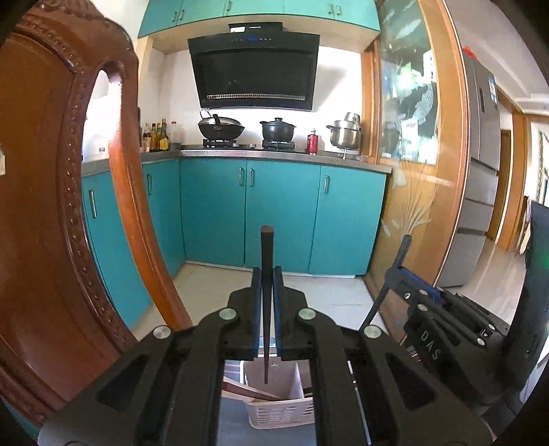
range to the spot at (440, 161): 25.3 in
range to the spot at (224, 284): 49.9 in
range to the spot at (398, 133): 39.7 in
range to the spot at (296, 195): 47.8 in
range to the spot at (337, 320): 39.8 in
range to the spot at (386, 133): 46.3 in
